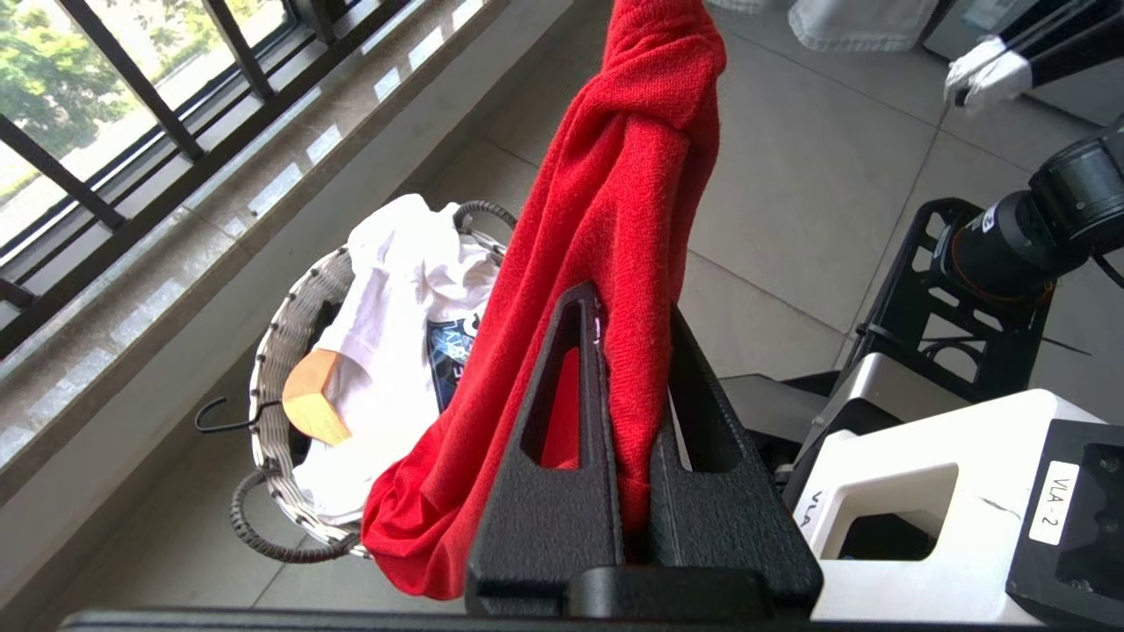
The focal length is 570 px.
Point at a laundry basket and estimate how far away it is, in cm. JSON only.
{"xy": [318, 290], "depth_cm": 70.2}
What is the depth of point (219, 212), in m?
0.783
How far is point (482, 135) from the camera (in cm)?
120.2
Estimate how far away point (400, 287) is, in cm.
67.4
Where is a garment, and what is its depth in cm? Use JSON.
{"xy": [399, 334], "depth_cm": 66.6}
